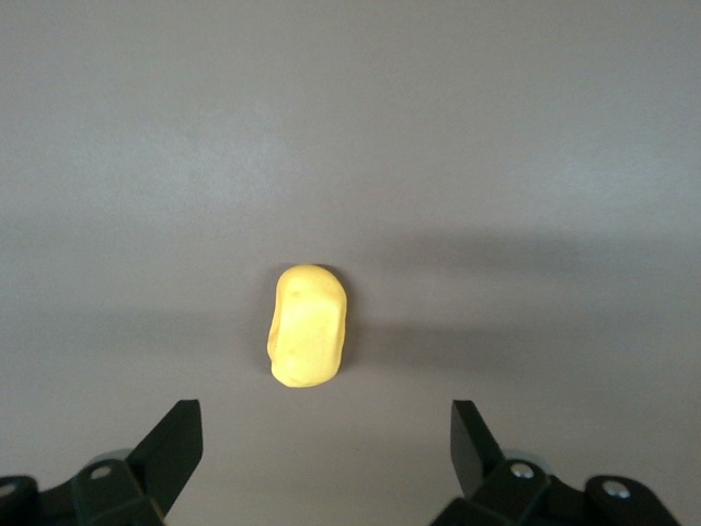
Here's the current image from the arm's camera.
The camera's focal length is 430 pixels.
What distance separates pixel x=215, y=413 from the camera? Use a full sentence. Pixel x=215, y=413 has a depth from the camera of 35.4 centimeters.
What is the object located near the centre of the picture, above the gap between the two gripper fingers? It is a smooth, yellow, rounded oblong lump.
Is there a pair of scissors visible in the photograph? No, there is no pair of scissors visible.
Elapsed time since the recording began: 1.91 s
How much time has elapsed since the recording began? 1.91 s
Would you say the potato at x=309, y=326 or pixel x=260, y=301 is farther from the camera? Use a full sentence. As for the potato at x=309, y=326 and pixel x=260, y=301, the farther away is pixel x=260, y=301.
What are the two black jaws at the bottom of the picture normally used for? Grasping and holding objects
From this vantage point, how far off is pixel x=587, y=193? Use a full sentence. Looking through the camera, pixel x=587, y=193 is about 32.7 centimeters away.
